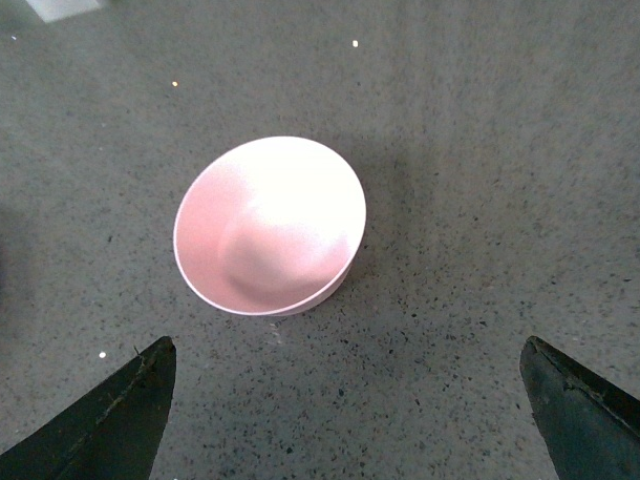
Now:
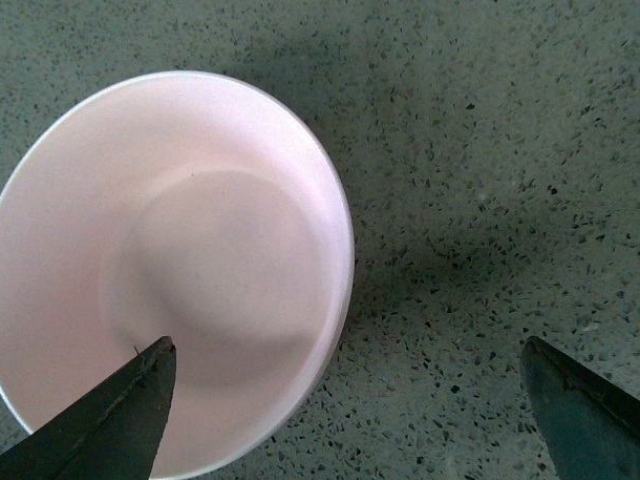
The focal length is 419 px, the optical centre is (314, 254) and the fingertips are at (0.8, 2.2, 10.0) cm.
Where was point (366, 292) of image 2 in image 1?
[370, 262]
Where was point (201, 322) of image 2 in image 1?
[272, 271]
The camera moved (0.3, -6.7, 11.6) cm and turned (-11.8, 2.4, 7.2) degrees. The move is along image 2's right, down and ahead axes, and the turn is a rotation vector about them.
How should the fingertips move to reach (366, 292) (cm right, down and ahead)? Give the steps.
Match in image 1: (370, 262)
Lens distortion: small
Corrected for the turn = (370, 262) rotated by (11.8, -2.4, -7.2) degrees = (348, 169)
Disparity in y = 169 - 292 = -123 px
Pixels from centre = 169 - 254 = -85 px
Depth = (focal length · move down - pixels from centre · move ahead) / disparity = (419 · (-6.7) - (-85) · 11.6) / (-123) = (-2807.3 - (-986)) / (-123) = -1821.3 / (-123) = 14.8 cm
Right of the camera = (x - centre x) · depth / focal length = (366 - 314) · 14.8 / 419 = 1.8 cm
Down from the camera = (y - centre y) · depth / focal length = (292 - 254) · 14.8 / 419 = 1.3 cm
From the fingertips = (right, down, depth) - fingertips = (1.8, 1.3, 14.8) - (0.8, 2.2, 10.0) = (1.0, -0.9, 4.8) cm
Between the fingers? no
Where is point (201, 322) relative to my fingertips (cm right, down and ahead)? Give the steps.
Match in image 1: (272, 271)
Lens distortion: small
Corrected for the turn = (272, 271) rotated by (11.8, -2.4, -7.2) degrees = (251, 191)
Disparity in y = 191 - 322 = -131 px
Pixels from centre = 191 - 254 = -63 px
Depth = (focal length · move down - pixels from centre · move ahead) / disparity = (419 · (-6.7) - (-63) · 11.6) / (-131) = (-2807.3 - (-730.8)) / (-131) = -2076.5 / (-131) = 15.9 cm
Right of the camera = (x - centre x) · depth / focal length = (201 - 314) · 15.9 / 419 = -4.3 cm
Down from the camera = (y - centre y) · depth / focal length = (322 - 254) · 15.9 / 419 = 2.6 cm
From the fingertips = (right, down, depth) - fingertips = (-4.3, 2.6, 15.9) - (0.8, 2.2, 10.0) = (-5.1, 0.4, 5.9) cm
Between the fingers? no
